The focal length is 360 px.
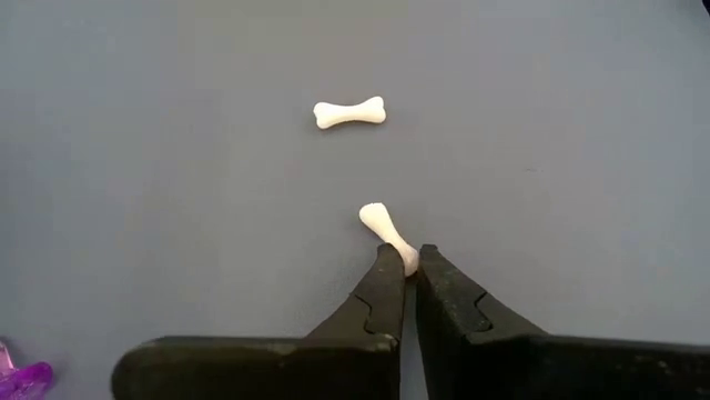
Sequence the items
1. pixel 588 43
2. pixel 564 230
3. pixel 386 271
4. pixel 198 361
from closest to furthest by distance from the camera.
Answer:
1. pixel 198 361
2. pixel 386 271
3. pixel 564 230
4. pixel 588 43

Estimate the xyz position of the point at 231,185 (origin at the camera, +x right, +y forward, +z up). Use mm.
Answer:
(-39, 110, 6)

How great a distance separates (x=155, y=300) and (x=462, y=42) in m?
0.132

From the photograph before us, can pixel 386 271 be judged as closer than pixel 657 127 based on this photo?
Yes

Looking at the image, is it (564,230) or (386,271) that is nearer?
(386,271)

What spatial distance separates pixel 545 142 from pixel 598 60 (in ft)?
0.146

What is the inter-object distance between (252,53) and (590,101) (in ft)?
0.396

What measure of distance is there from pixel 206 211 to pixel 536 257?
0.098 metres

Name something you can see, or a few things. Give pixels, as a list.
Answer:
- purple trinket (17, 377)

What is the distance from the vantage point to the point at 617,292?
10.2 cm

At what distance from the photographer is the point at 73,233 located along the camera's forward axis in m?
0.103

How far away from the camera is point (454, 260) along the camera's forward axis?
0.341ft

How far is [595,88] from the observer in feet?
0.417

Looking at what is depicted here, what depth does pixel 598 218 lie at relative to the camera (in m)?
0.110

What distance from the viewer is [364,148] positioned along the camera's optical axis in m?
0.115

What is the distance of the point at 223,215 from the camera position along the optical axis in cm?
10.6

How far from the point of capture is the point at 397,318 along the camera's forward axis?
0.065m

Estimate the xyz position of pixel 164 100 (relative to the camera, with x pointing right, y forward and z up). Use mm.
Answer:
(-65, 119, 34)
